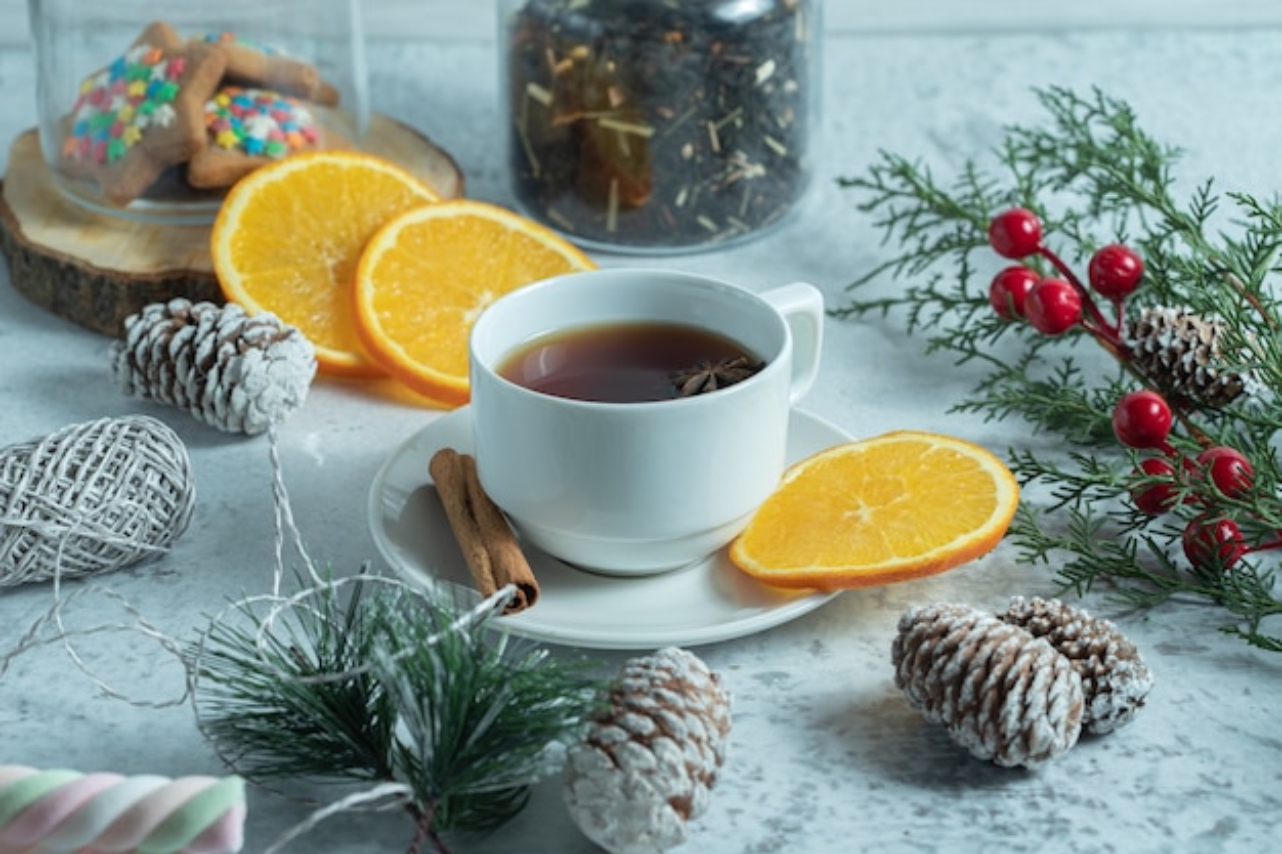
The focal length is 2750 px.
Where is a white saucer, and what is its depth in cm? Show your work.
Pixel: (570, 588)
Edge pixels: (369, 515), (820, 605)
Size in the image = sqrt((820 - 369)^2 + (605 - 515)^2) = 460 px
Physical size: about 13.1 cm
Depth = focal length * physical size / size in the image = 2750 * 13.1 / 460 = 78.3 cm
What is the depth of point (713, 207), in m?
1.00
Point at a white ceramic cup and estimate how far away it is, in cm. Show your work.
Pixel: (642, 445)
Edge pixels: (482, 482), (818, 351)
Size in the image = sqrt((818 - 482)^2 + (482 - 351)^2) = 361 px
Physical size: about 10.1 cm
Depth = focal length * physical size / size in the image = 2750 * 10.1 / 361 = 76.9 cm
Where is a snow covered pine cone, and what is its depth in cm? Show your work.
Pixel: (216, 363)
Edge pixels: (115, 343), (310, 381)
Size in the image = sqrt((310 - 115)^2 + (381 - 343)^2) = 199 px
Physical size: about 6.4 cm
Depth = focal length * physical size / size in the image = 2750 * 6.4 / 199 = 88.4 cm
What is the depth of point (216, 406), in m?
0.89
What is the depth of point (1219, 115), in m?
1.14
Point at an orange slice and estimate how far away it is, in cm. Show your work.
Pixel: (879, 513)
Edge pixels: (732, 547), (1014, 482)
Size in the image = sqrt((1014 - 732)^2 + (547 - 482)^2) = 289 px
Physical size: about 8.3 cm
Depth = focal length * physical size / size in the image = 2750 * 8.3 / 289 = 79.0 cm
